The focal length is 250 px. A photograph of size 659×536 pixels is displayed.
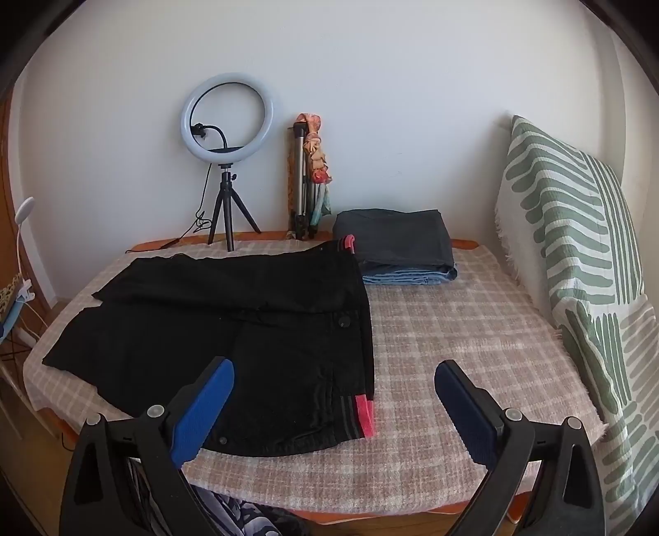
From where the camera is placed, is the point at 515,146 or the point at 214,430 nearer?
the point at 214,430

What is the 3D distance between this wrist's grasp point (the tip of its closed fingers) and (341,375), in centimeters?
18.1

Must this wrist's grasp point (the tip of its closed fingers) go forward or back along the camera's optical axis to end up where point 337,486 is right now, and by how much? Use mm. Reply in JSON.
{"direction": "forward", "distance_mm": 58}

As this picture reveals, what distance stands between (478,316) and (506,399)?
0.174 metres

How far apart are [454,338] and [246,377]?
0.993 ft

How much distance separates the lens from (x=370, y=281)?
469mm

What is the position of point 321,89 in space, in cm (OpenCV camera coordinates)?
(-2.8, -47.9, 48.6)

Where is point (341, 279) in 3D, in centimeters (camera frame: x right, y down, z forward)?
(1.4, -1.0, 40.6)

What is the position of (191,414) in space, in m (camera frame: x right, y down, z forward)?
(-0.046, 0.042, 0.066)

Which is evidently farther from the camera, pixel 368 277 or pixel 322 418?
pixel 368 277

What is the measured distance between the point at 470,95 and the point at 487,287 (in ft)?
1.676

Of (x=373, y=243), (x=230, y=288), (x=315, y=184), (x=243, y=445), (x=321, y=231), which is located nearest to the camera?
(x=243, y=445)

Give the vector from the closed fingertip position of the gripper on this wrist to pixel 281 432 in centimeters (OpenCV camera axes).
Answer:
(-5.4, 11.5, 9.7)

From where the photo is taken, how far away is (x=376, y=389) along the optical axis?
28.5 centimetres

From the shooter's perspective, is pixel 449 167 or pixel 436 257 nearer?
pixel 436 257

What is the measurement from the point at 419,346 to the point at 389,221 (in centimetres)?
32.4

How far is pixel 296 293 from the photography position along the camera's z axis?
0.418 meters

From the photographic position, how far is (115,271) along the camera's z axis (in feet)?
1.807

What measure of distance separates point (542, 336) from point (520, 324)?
0.053 m

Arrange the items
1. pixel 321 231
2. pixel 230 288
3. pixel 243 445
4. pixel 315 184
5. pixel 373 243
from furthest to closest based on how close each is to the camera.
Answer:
pixel 321 231 → pixel 315 184 → pixel 373 243 → pixel 230 288 → pixel 243 445

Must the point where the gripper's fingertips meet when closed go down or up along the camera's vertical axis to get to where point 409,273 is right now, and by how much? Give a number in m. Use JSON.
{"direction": "up", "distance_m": 0.059}

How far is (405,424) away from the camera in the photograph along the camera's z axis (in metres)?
0.243

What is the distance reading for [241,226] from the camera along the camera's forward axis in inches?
27.55

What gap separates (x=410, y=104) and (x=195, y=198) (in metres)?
0.656

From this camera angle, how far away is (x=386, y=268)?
0.452m

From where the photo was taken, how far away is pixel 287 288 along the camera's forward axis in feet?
1.431

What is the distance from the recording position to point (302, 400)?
26.2 cm
